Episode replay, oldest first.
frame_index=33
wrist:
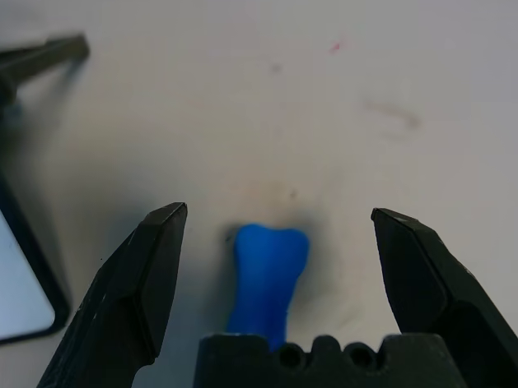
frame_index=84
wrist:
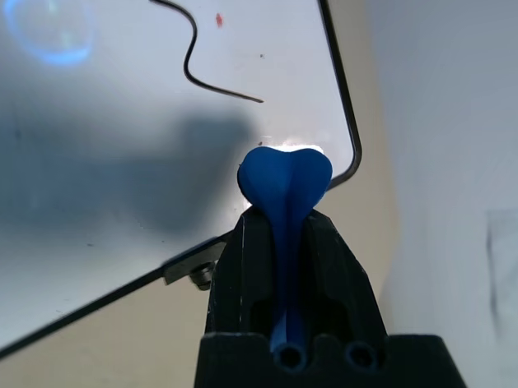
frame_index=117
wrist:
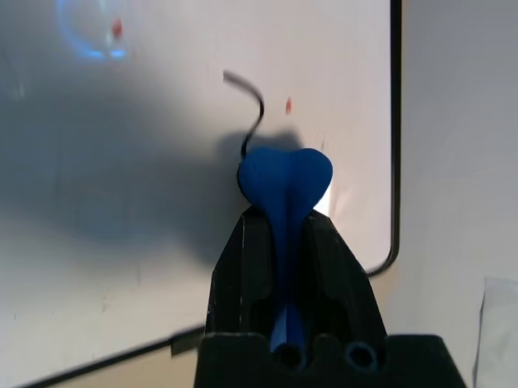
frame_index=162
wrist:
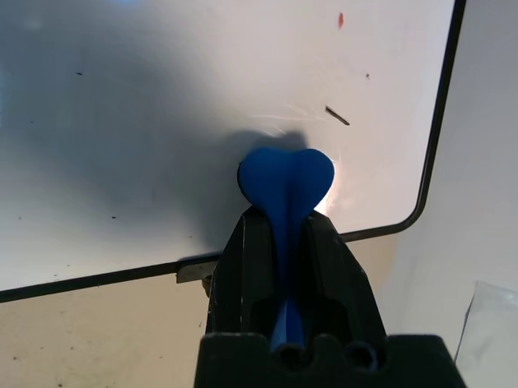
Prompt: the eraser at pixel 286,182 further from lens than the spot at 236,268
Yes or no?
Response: yes

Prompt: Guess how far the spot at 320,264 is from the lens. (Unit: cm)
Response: ~9.0 centimetres

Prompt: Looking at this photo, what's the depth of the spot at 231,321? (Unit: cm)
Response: ~7.4 centimetres

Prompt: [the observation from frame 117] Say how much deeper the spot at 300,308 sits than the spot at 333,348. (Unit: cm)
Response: ~3.9 centimetres

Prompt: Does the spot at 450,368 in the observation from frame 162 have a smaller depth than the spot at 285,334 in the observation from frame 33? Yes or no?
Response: yes

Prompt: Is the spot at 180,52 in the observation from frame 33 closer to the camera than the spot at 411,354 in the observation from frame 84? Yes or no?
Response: no

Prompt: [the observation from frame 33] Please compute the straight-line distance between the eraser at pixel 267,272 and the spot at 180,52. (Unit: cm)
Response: ~12.4 centimetres

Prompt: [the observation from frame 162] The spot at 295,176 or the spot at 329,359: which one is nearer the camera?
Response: the spot at 329,359

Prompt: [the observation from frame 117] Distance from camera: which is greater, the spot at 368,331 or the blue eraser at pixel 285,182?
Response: the blue eraser at pixel 285,182

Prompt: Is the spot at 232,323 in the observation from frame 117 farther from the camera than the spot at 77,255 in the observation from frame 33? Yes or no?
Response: no

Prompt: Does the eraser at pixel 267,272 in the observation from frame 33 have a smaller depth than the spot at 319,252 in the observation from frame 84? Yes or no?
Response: no

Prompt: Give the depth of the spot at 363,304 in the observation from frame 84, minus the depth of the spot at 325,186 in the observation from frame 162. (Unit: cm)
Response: -4.0 centimetres

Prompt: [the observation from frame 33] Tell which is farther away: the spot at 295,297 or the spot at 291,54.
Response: the spot at 291,54

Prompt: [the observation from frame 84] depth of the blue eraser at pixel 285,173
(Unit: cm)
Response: ~11.6 centimetres

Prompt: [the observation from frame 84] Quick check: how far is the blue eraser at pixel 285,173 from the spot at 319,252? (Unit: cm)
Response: ~3.4 centimetres

